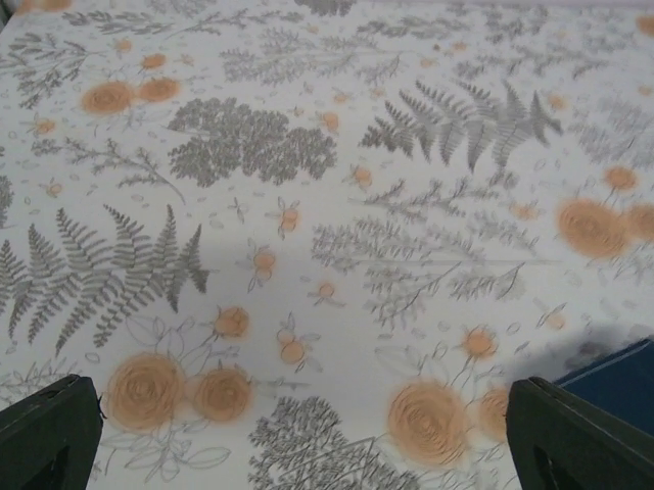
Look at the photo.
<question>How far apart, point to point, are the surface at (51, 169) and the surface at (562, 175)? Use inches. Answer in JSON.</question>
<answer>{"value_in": 14.2}</answer>
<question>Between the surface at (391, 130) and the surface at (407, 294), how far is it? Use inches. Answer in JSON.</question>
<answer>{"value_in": 5.4}</answer>
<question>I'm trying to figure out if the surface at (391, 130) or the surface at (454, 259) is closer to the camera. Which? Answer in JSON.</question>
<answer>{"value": "surface at (454, 259)"}</answer>
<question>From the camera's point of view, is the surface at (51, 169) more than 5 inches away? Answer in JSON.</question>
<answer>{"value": true}</answer>
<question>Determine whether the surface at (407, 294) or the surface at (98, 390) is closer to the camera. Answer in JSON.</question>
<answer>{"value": "surface at (98, 390)"}</answer>
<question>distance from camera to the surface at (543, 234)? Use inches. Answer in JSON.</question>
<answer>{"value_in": 11.5}</answer>
